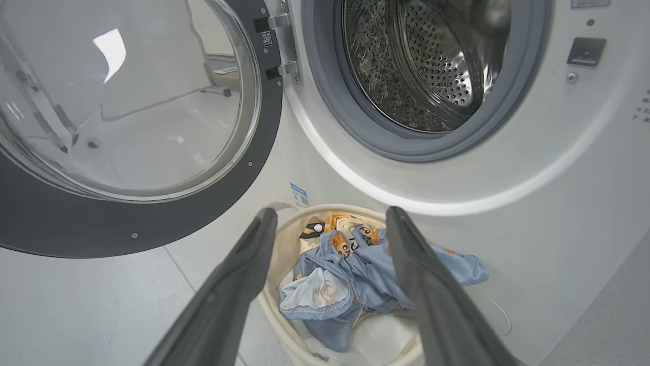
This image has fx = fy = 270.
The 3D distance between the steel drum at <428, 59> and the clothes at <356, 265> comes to 51 cm.
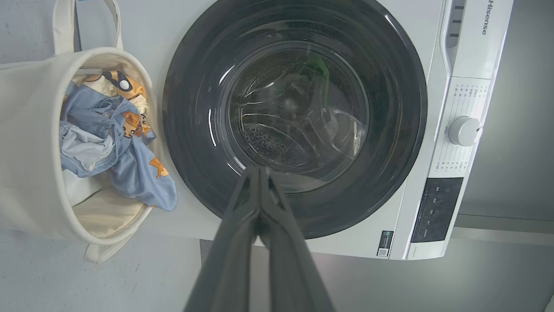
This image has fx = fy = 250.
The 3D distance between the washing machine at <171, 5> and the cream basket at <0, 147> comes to 35 cm.
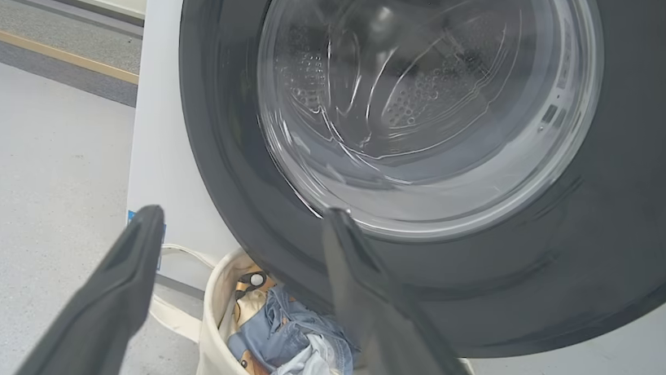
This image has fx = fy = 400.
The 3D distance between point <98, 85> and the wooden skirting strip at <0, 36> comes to 37 cm.
